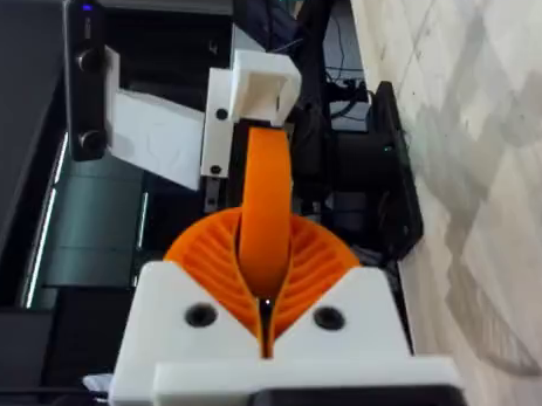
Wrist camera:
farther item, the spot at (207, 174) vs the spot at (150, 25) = The spot at (150, 25).
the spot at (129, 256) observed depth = 302 cm.
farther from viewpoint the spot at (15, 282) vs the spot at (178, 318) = The spot at (15, 282).
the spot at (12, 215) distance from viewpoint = 239 cm.
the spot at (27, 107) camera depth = 271 cm.
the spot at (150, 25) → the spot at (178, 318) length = 364 cm.
